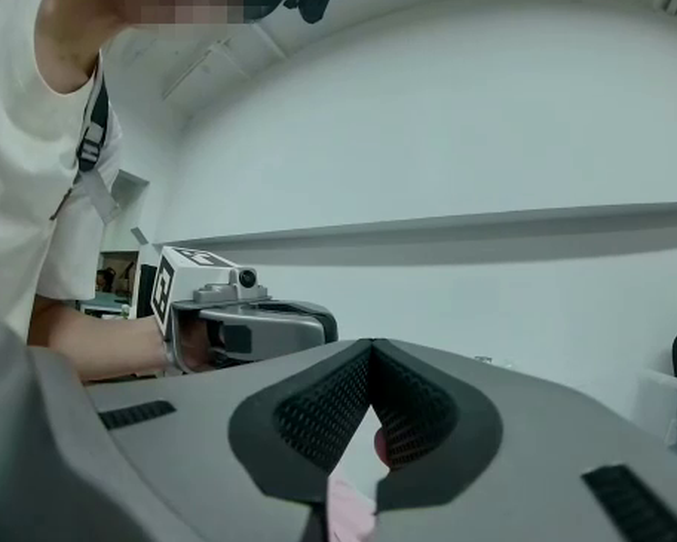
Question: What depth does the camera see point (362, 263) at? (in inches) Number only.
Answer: 39.0

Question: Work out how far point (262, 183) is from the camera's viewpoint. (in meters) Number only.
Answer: 1.207

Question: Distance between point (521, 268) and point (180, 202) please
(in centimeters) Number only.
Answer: 247.2

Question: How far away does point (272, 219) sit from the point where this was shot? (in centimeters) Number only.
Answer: 111.4

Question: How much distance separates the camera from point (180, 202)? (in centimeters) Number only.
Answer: 181.0

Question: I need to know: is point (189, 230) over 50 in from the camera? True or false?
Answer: True.

